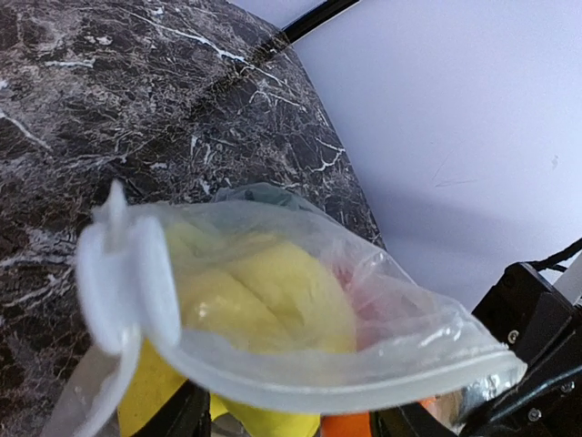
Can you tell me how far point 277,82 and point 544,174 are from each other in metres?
0.536

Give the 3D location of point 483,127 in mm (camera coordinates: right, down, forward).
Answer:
(393, -182, 508)

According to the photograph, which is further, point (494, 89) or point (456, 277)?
point (456, 277)

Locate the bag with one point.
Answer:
(300, 309)

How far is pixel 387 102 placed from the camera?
1.959 ft

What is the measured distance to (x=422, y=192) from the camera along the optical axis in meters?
0.598

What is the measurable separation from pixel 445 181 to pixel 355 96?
0.859ft

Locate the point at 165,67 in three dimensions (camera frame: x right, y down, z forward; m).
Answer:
(-0.114, -0.148, 0.265)

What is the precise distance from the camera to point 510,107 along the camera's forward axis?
1.541 feet

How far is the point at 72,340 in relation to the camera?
134 mm

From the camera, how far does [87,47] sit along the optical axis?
19.5 centimetres

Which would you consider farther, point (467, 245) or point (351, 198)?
point (467, 245)

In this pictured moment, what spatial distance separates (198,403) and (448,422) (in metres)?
0.076

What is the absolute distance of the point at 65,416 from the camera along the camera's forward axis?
0.110 meters

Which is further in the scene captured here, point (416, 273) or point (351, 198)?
point (416, 273)

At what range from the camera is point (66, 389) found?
0.119 metres

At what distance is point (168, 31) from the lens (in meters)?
0.285

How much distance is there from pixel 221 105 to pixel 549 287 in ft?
1.069
